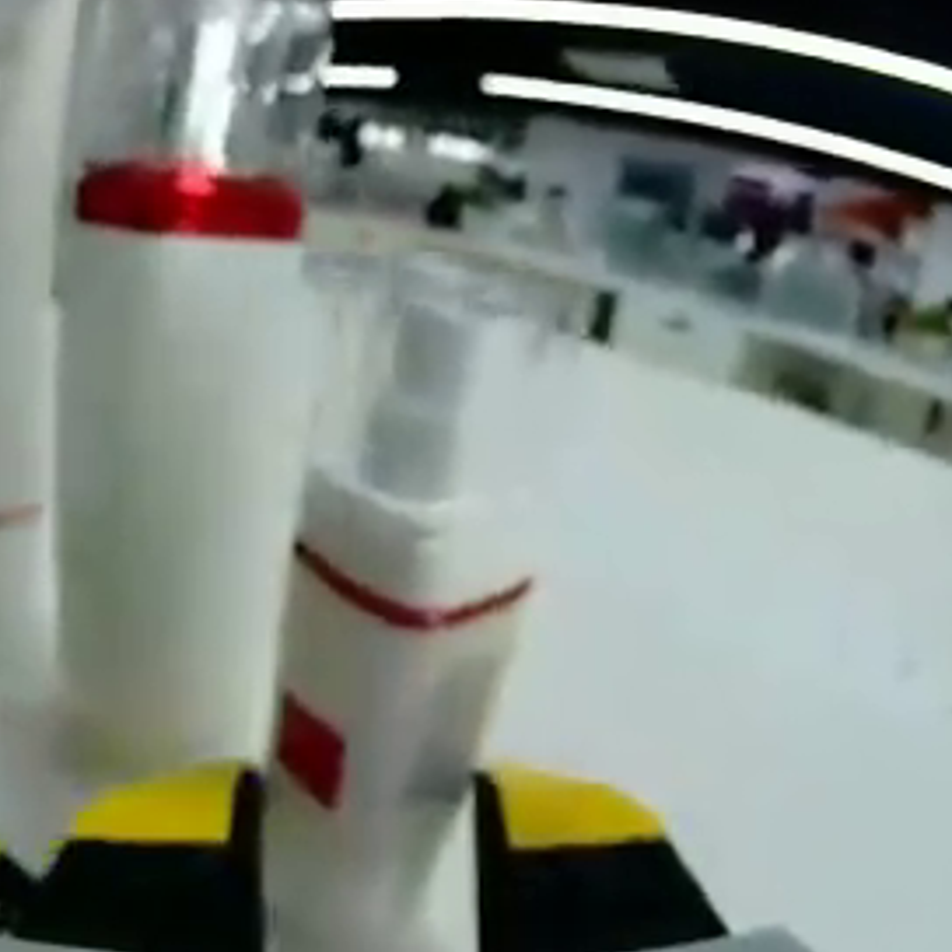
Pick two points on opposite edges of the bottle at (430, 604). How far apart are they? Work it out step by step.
True size ≈ 3.3 cm
Edge pixels: (293, 583), (521, 619)
Size in pixels = √((521 − 293)² + (619 − 583)²) = 231 px
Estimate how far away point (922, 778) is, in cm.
17.6
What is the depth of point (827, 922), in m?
0.127
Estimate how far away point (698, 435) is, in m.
0.543
